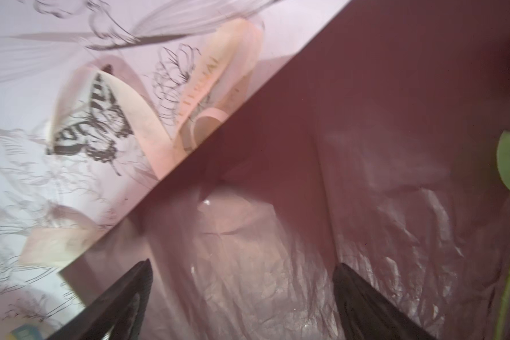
<question>If you want to line up with the cream ribbon seen at <203, 82>, is it a left or a right move? Reply in plain English.</question>
<answer>Left!</answer>
<question>Self-check: in my camera frame, up or down to aim at the cream ribbon seen at <203, 82>? Reply in plain English.</question>
<answer>Go up.</answer>
